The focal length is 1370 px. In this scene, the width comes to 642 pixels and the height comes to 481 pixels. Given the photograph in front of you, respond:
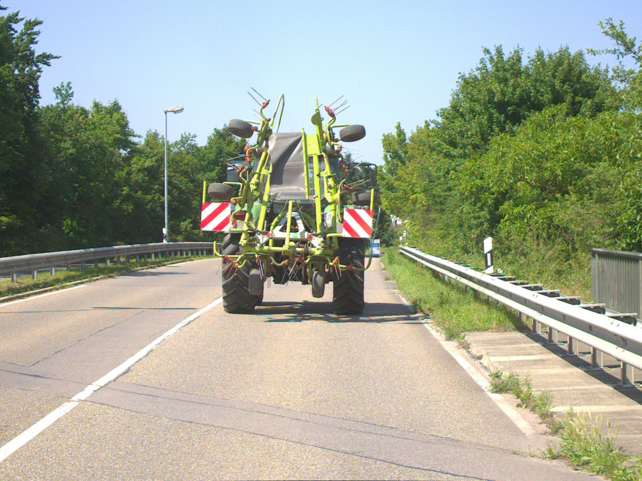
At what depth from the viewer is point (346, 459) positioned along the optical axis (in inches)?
348

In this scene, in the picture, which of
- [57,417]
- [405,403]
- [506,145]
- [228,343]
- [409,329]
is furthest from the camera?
[506,145]

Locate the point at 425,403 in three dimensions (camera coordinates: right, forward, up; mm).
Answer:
(883, 11667, -1373)

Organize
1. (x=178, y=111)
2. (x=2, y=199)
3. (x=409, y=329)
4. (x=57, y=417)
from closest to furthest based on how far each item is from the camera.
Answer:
(x=57, y=417), (x=409, y=329), (x=2, y=199), (x=178, y=111)

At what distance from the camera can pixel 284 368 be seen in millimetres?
14261

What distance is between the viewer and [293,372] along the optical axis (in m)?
13.9

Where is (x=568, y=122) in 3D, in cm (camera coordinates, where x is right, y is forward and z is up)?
(612, 3393, 290)

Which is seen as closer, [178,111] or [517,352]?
[517,352]

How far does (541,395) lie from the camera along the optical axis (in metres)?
11.1

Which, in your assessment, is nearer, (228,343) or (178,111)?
(228,343)

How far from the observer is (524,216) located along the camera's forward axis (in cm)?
3245

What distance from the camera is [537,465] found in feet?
28.2

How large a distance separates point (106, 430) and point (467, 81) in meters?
33.1

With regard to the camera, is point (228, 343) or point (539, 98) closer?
point (228, 343)

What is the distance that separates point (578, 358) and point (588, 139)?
60.2 feet

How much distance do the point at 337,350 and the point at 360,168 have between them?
7.71 m

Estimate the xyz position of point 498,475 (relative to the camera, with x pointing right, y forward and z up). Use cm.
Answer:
(108, 831, -141)

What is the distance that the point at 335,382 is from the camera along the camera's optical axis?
1300 centimetres

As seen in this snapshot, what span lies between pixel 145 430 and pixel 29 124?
35705mm

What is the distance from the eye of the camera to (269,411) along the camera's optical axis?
11.0 m

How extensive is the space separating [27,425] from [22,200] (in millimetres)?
42705

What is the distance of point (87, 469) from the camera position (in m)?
8.38

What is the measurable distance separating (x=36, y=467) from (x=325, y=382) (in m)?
4.92
